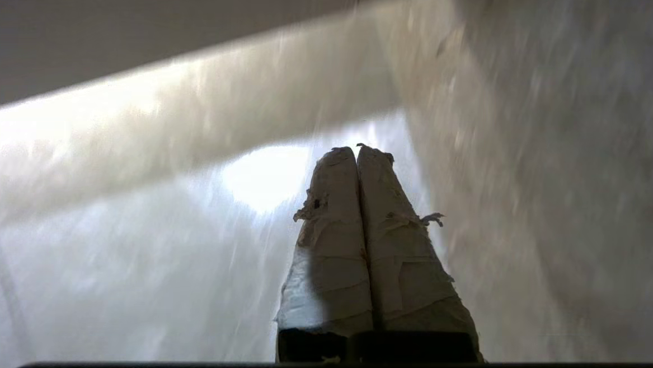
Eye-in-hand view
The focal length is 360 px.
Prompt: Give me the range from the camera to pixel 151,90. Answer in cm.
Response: Roughly 47.8 centimetres.

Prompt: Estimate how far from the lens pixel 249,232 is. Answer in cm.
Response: Roughly 48.3 centimetres.

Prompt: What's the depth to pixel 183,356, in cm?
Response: Roughly 47.8 centimetres.

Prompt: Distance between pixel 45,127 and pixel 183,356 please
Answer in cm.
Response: Roughly 35.3 centimetres.

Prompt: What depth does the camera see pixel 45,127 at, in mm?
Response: Roughly 471 millimetres.

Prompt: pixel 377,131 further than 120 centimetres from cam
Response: No.

